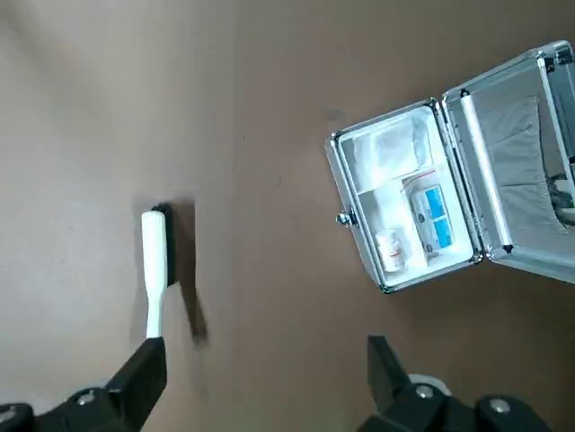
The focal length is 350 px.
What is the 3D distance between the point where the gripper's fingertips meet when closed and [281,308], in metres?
0.50

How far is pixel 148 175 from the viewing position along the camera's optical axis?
612 millimetres

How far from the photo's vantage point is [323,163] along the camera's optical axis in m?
0.61

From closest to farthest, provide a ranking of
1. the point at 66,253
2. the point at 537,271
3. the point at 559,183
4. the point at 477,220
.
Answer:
the point at 559,183 < the point at 537,271 < the point at 477,220 < the point at 66,253

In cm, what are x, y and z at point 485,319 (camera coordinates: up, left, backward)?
(-19.1, -36.7, -64.3)

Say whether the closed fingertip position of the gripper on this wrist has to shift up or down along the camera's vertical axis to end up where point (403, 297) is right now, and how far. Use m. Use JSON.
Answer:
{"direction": "down", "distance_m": 0.092}

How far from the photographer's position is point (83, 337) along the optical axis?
25.48 inches

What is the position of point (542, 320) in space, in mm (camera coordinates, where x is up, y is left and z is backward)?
(-192, -473, -643)

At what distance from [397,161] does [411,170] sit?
0.03 metres

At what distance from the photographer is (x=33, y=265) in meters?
0.63

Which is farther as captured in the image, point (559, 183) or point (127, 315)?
point (127, 315)

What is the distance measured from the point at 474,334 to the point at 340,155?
0.44 metres

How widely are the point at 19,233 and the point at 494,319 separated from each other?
0.89 metres

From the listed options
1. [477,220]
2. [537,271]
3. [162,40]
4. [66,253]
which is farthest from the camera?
[66,253]

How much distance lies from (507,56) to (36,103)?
2.663ft

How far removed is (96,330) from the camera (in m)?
0.65

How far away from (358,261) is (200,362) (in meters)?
0.35

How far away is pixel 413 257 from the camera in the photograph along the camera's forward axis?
0.52 metres

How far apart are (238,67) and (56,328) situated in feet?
1.92

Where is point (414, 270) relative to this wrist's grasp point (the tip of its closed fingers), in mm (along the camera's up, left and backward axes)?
(-25, -198, -367)

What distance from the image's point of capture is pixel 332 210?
618mm

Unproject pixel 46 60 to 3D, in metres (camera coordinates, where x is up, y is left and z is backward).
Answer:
(0.267, 0.413, -0.588)

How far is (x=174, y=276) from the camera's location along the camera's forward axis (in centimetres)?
63.3

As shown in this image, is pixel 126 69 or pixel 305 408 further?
pixel 305 408

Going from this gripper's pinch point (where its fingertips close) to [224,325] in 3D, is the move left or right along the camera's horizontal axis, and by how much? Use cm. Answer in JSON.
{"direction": "left", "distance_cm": 11.1}

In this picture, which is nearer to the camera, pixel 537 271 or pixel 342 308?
pixel 537 271

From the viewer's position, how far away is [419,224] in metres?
0.53
